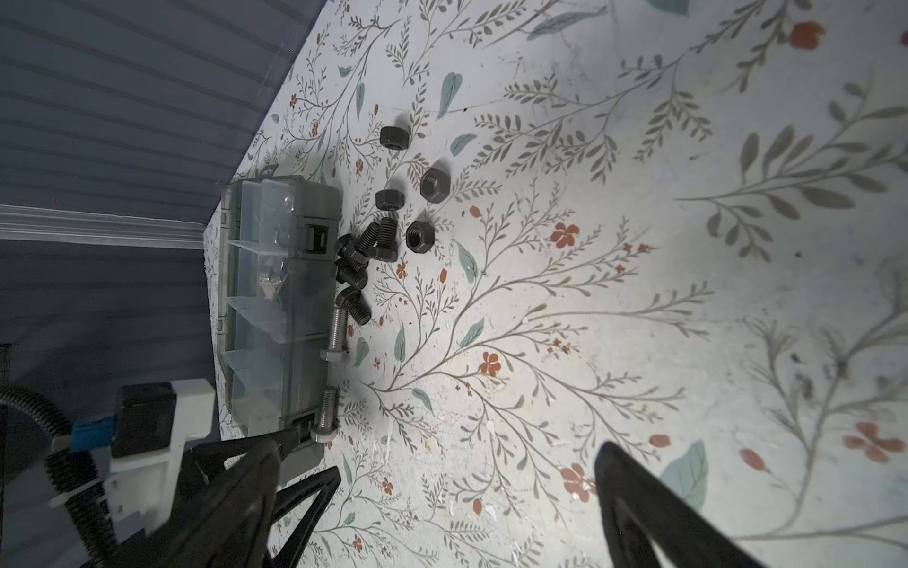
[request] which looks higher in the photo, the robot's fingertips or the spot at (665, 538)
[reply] the robot's fingertips
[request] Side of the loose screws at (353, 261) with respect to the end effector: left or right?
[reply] left
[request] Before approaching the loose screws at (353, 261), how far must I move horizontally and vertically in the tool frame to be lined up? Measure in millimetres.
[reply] 76 left; 34 down
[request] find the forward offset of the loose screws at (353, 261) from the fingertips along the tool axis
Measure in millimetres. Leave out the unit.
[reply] 211
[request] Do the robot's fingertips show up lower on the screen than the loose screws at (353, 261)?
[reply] yes
